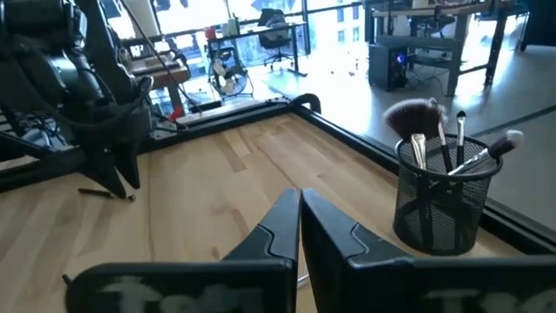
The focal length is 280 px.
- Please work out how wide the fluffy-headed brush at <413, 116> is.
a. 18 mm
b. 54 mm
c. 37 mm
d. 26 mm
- c.
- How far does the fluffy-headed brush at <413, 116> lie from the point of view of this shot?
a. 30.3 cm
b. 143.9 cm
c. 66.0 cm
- a.
